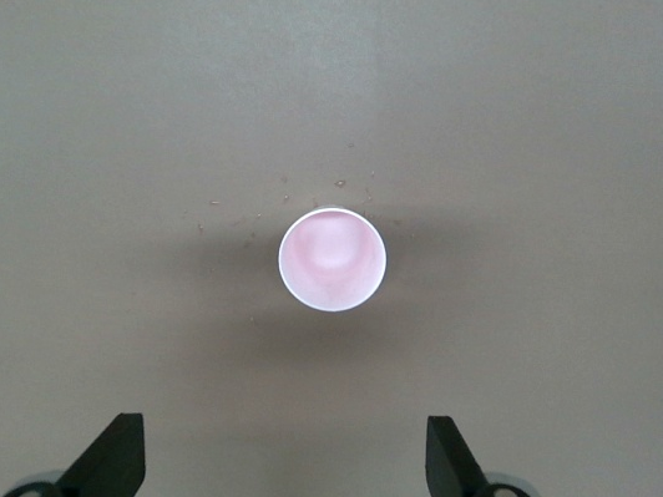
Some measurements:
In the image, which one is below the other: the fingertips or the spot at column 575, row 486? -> The spot at column 575, row 486.
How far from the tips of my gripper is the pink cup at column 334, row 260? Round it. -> 26 centimetres.
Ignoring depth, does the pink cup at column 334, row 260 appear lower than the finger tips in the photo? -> No.
